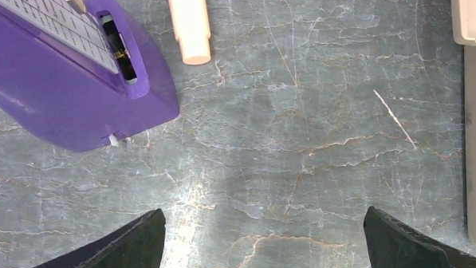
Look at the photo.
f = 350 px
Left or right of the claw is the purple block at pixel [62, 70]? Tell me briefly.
Confirmed: left.
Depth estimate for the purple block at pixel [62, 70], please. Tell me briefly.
18.8 cm or so.
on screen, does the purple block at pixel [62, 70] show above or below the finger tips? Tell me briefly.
The purple block at pixel [62, 70] appears above the finger tips in the image.
